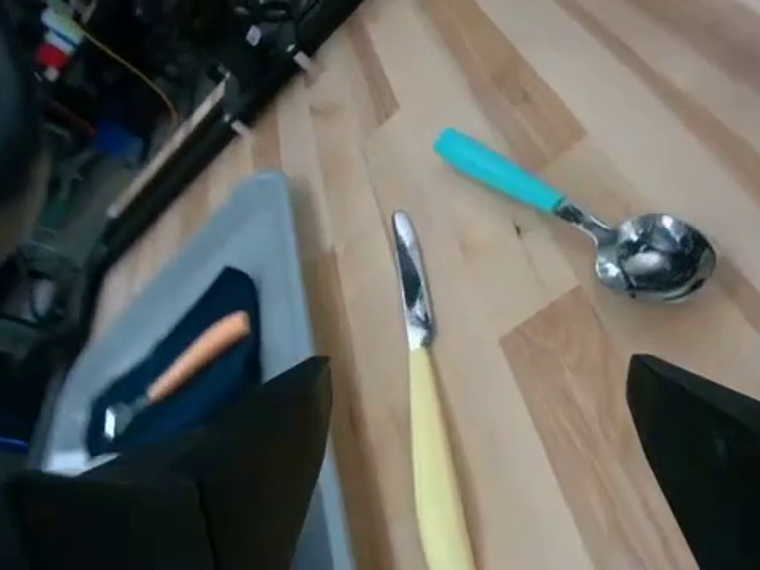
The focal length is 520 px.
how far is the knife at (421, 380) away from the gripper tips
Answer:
About 14.8 centimetres
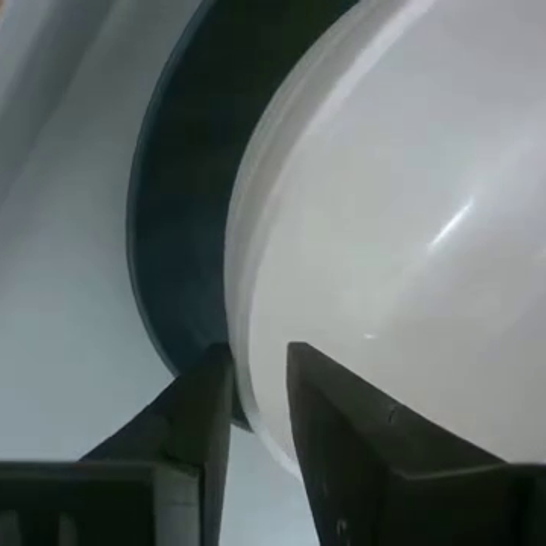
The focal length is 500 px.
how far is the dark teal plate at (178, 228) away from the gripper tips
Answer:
About 4.3 centimetres
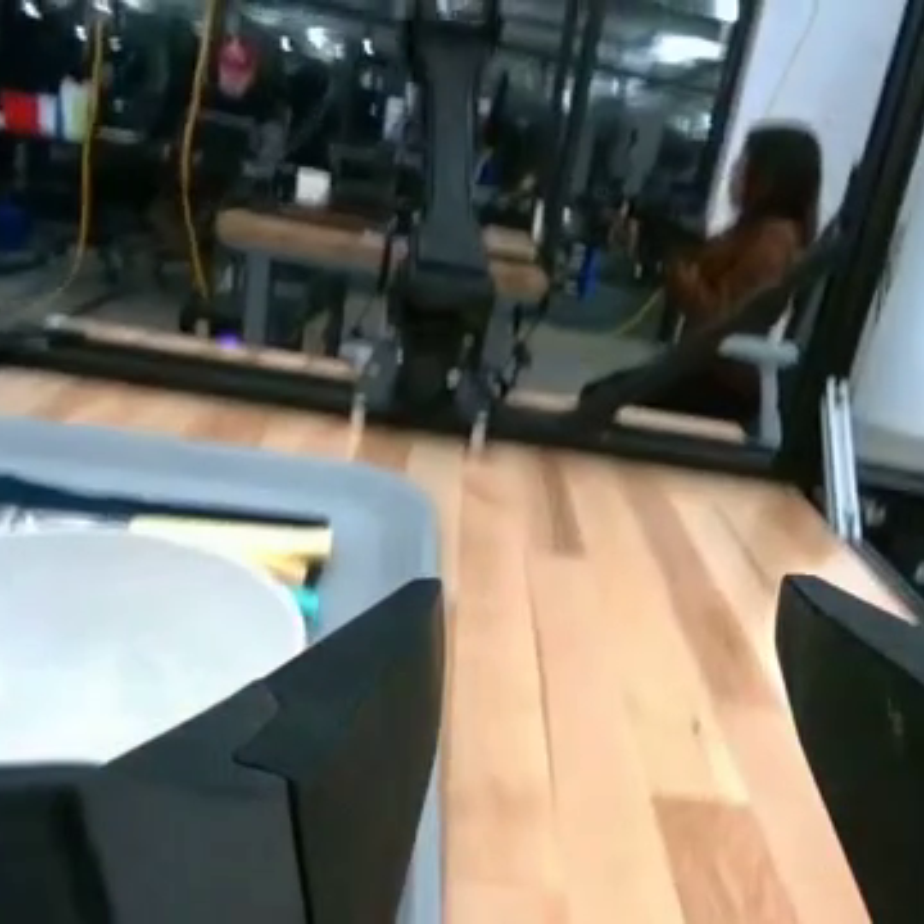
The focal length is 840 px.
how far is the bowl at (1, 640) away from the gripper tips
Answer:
About 28.1 centimetres
